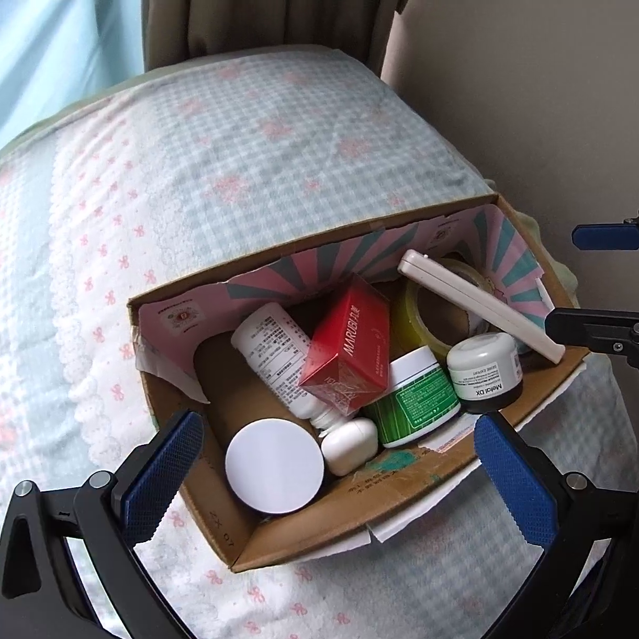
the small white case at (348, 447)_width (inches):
1.6
